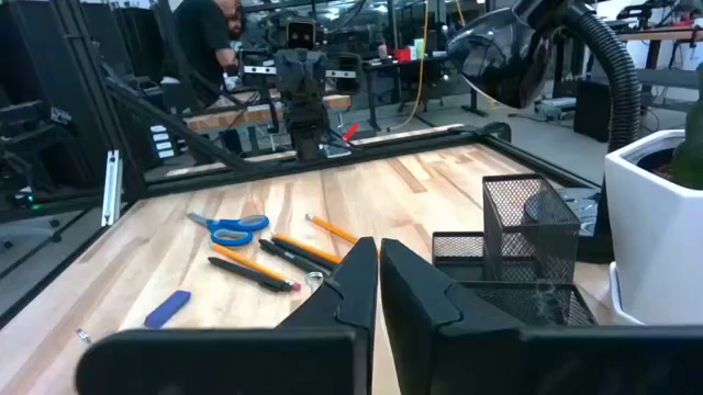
The gripper is over the cactus @ <687, 162> and must go to the dark pen @ <269, 247>. Which way across the image should it move, right or left?
Left.
Of the cactus @ <687, 162> or the dark pen @ <269, 247>, which one would someone be wrong to call the one on the left in this photo?
The cactus.
If the cactus @ <687, 162> and the orange pencil @ <311, 217> were slid sideways until both sat on one line of sight from the camera, which would block the view of the other, the cactus @ <687, 162> or the orange pencil @ <311, 217>?
The cactus.
If a grayscale depth render shows close things white and distant things black, which would be blacker, the cactus @ <687, 162> or the dark pen @ <269, 247>?
The dark pen.
